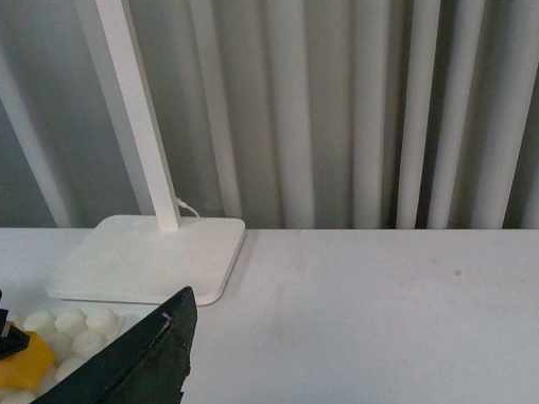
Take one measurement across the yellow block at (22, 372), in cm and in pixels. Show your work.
Actual size ~ 3.2 cm
Opposite edges: (8, 356), (34, 386)
Size in pixels = sqrt((34 - 8)**2 + (386 - 356)**2) = 40 px
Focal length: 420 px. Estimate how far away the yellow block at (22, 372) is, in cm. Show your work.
Distance = focal length * actual size / size in pixels = 420 * 3.2 / 40 = 33.6 cm
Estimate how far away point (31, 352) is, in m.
0.351
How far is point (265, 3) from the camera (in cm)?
50.0
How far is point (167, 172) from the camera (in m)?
0.530
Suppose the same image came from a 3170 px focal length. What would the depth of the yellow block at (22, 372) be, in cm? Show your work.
Distance = focal length * actual size / size in pixels = 3170 * 3.2 / 40 = 253.6 cm
